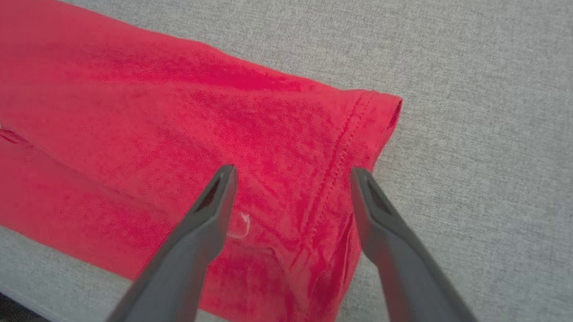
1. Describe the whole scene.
A red piece of fabric is spread over a grey, textured surface, with some folds and a line of stitching near one edge. Two dark, blurry gripper fingers reach in from the bottom of the view. The grey surface is otherwise bare on the right.
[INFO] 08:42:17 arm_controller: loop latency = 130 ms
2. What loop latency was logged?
The logged loop latency was 130 ms.
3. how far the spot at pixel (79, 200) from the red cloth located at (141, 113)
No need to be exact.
About 0.07m
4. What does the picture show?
A piece of red fabric with a stitched hem lies on a grey surface, with two dark gripper fingers in front of it.
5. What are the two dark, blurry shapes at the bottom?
Gripper fingers
